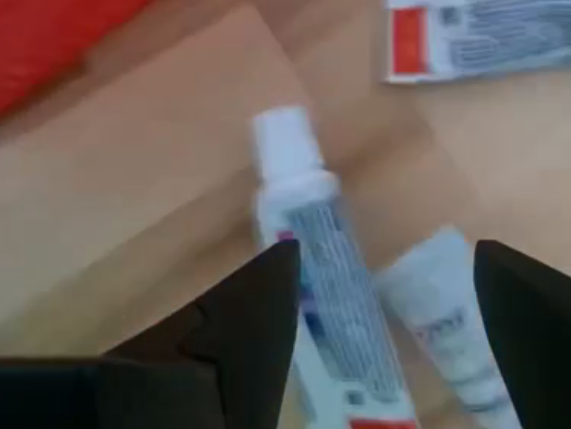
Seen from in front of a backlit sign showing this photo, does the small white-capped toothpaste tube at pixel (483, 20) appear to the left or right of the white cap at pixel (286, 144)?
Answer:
right
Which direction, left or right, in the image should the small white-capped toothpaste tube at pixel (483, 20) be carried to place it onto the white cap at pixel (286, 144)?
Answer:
left
